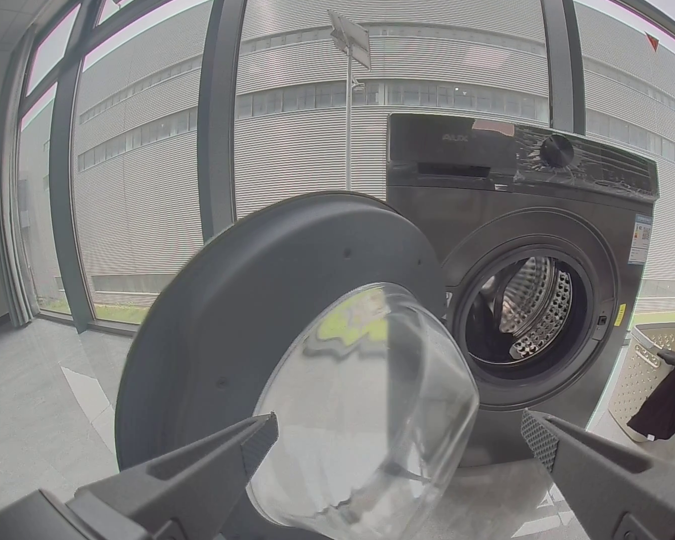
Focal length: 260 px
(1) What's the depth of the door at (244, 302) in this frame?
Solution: 16 centimetres.
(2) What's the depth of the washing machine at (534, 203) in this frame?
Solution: 36 centimetres.
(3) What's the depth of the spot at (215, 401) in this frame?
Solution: 14 centimetres.
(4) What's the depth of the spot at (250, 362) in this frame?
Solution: 16 centimetres.
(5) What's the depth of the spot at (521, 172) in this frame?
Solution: 34 centimetres.
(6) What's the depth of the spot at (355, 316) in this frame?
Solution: 23 centimetres.
